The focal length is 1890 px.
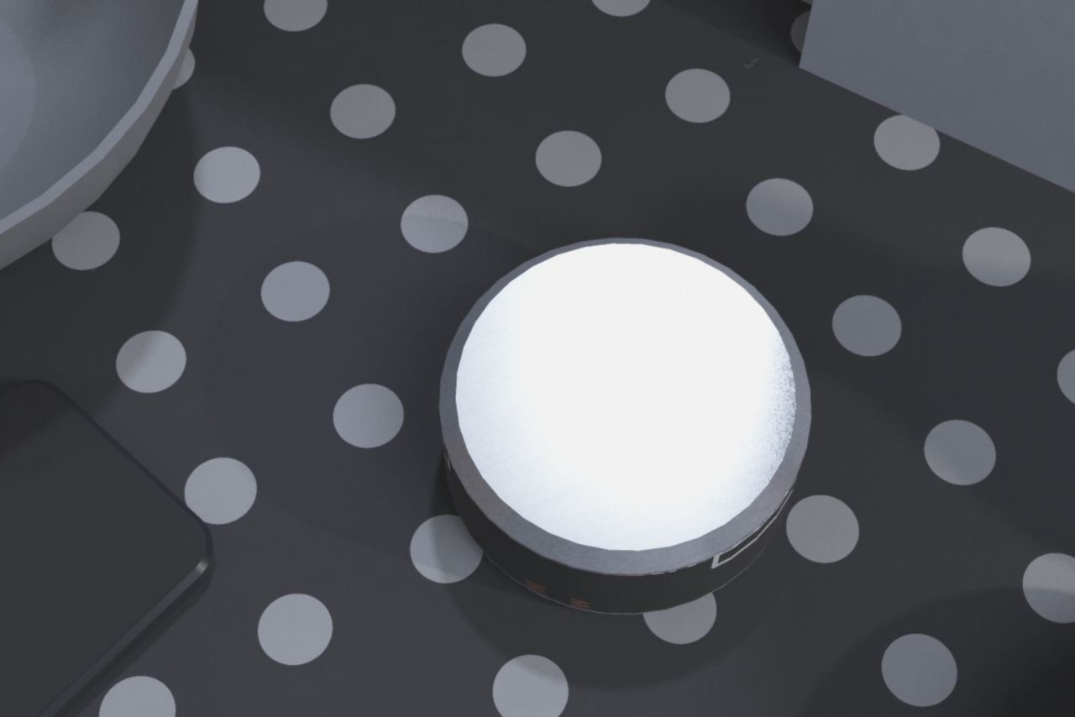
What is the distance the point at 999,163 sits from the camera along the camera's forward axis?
0.50 meters

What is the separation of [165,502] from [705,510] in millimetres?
128

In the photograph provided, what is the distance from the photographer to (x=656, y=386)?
0.43m

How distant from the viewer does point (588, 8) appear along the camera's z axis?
520mm

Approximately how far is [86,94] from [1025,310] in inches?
9.81

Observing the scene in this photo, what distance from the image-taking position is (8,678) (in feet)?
1.40

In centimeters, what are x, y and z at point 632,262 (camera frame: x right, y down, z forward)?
(2.2, -2.3, 44.3)

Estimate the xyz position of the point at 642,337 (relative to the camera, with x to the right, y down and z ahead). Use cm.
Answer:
(2.4, -0.5, 43.4)

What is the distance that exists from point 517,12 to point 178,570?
0.18 meters

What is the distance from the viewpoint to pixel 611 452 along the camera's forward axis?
422mm

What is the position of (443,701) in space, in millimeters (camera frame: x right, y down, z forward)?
(-21, 78, 432)

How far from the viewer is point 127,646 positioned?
432 millimetres

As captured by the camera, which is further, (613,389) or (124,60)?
(124,60)

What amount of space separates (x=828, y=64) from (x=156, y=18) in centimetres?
17.6

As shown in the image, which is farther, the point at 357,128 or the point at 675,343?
the point at 357,128

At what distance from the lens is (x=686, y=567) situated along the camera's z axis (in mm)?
415

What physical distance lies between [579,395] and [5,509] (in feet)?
0.45

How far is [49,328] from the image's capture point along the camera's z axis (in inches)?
18.70

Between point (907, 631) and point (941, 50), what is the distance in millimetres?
146

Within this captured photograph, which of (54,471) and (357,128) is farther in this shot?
(357,128)

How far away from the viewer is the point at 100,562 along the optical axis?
43.8cm
